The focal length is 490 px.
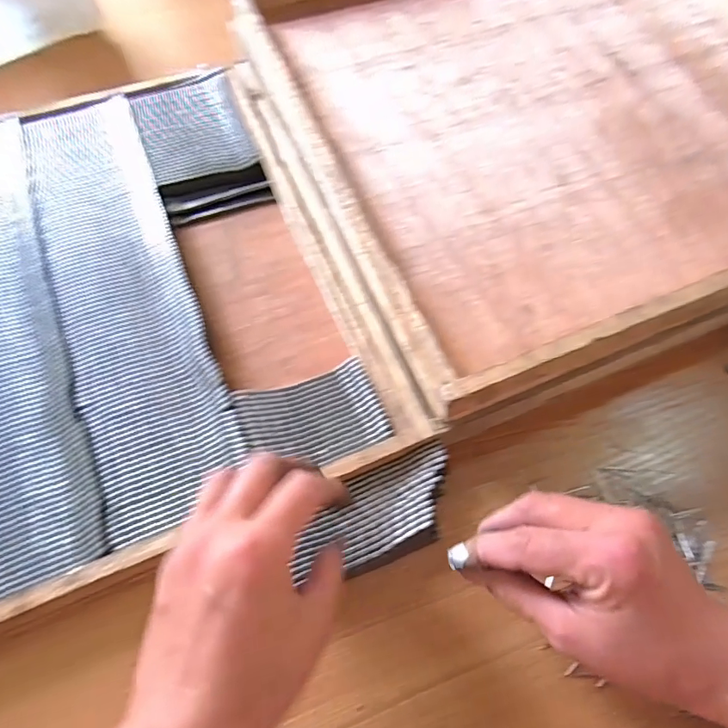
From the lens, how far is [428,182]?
345mm

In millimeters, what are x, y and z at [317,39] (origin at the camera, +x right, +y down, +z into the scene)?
(-30, -252, 435)

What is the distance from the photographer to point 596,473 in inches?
11.58

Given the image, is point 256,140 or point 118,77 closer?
point 256,140

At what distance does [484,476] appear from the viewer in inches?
11.82

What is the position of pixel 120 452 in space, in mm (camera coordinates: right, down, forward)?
(-140, 55, 316)

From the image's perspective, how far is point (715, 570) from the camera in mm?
256

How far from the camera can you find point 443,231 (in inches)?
12.76

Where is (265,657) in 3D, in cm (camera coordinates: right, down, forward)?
(-3.5, 10.9, 17.9)

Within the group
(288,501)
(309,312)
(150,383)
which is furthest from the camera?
(309,312)

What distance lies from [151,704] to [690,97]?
0.500m

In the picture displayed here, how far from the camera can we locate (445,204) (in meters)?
0.334

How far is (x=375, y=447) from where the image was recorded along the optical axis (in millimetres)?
295

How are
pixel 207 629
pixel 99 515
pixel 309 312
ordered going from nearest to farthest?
1. pixel 207 629
2. pixel 99 515
3. pixel 309 312

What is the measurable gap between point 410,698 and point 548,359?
0.198m

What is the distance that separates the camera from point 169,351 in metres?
0.351

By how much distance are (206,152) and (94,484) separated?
275mm

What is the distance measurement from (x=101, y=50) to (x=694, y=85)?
0.550 meters

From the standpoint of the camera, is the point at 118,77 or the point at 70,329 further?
the point at 118,77

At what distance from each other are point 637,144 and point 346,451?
0.975ft

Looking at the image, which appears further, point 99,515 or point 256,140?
point 256,140

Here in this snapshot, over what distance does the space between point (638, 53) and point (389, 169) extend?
0.777 ft

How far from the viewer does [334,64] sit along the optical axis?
0.417 m
